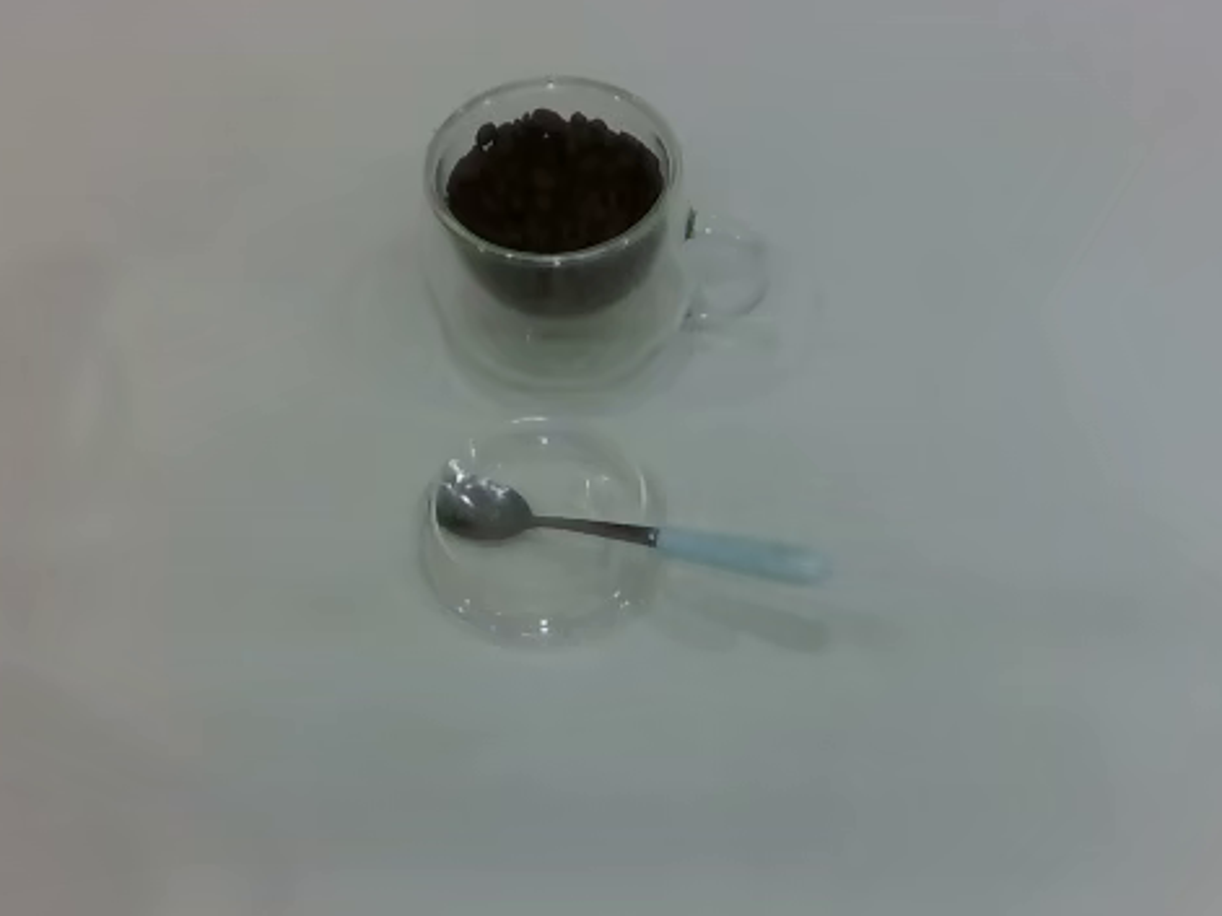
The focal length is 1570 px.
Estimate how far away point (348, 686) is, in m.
0.520
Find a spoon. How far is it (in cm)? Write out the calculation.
Location: (486, 512)
Endpoints: (437, 494), (803, 583)
Size in pixels = sqrt((803 - 437)^2 + (583 - 494)^2) = 377 px
Actual size ≈ 13.1 cm
Depth = focal length * actual size / size in pixels = 1570 * 13.1 / 377 = 54.6 cm
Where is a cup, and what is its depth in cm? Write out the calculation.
Location: (548, 320)
Endpoints: (499, 87), (642, 361)
Size in pixels = sqrt((642 - 499)^2 + (361 - 87)^2) = 309 px
Actual size ≈ 10.8 cm
Depth = focal length * actual size / size in pixels = 1570 * 10.8 / 309 = 54.9 cm
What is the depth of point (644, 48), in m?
0.669
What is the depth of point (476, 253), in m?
0.530
